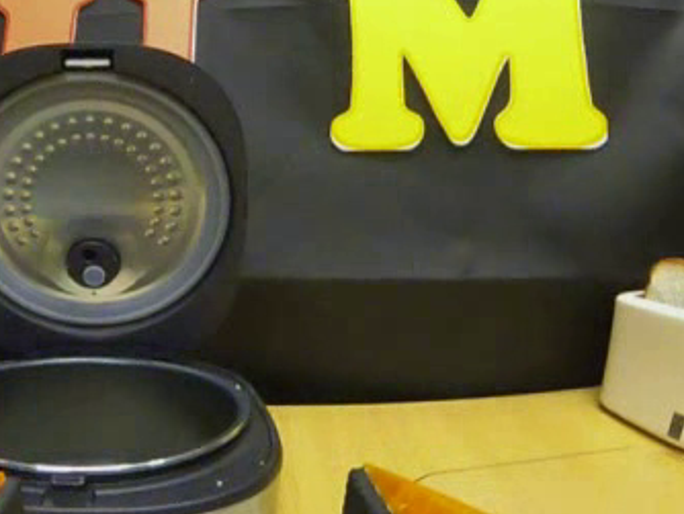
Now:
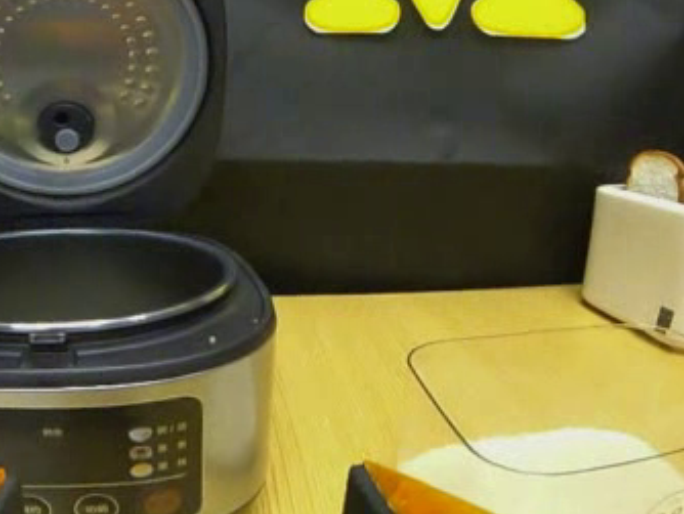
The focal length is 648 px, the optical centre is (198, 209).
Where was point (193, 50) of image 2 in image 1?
[215, 192]
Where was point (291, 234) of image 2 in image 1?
[316, 347]
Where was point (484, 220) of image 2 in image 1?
[504, 328]
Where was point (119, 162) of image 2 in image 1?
[144, 296]
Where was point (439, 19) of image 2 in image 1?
[462, 134]
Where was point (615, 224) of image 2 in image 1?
[633, 331]
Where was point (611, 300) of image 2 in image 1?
[627, 404]
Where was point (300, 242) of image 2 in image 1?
[324, 354]
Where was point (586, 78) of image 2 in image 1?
[608, 188]
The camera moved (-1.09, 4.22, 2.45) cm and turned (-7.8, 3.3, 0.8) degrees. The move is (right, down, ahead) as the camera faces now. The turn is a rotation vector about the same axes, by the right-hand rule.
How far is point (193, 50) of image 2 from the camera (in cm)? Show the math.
Match in image 1: (215, 192)
Lens distortion: too large to triangulate
Depth by eye ≈ 40.6 cm
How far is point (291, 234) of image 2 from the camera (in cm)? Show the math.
Match in image 1: (316, 347)
Lens distortion: too large to triangulate
Depth by eye ≈ 72.5 cm
